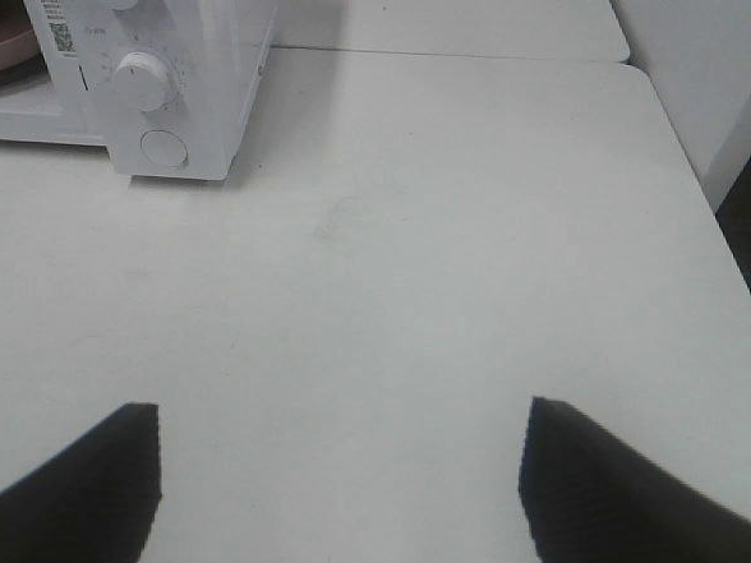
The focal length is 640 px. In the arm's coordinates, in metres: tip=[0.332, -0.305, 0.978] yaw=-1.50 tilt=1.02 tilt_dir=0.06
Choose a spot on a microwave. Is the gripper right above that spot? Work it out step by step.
Microwave: at (189, 77)
Spot straight below the gripper: below the picture
Error right in the picture ≈ -0.098 m
Error up in the picture ≈ 0.344 m
Picture right, in the arm's axes = (cos(yaw), sin(yaw)) = (cos(-1.50), sin(-1.50)) = (0.071, -0.997)
Picture up, in the arm's axes = (-sin(yaw), cos(yaw)) = (0.997, 0.071)
Move = error right * picture right + error up * picture up = -0.098 * (0.071, -0.997) + 0.344 * (0.997, 0.071) = (0.336, 0.122) m
Goal = tip + move = (0.332, -0.305) + (0.336, 0.122) = (0.668, -0.183) m
Distance to move = sqrt(0.336^2 + 0.122^2) = 0.357 m
Lined up (within 0.02 m)? 0.357 >= 0.02, so no
